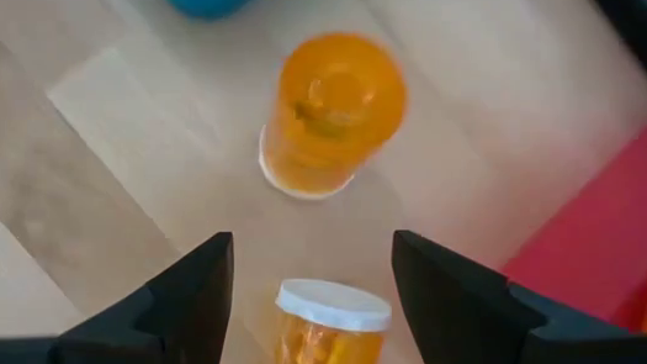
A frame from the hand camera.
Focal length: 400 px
How distant is the upturned orange bottle at <329, 112> from the gripper fingertips in centimetres?

I estimate 4.0 cm.

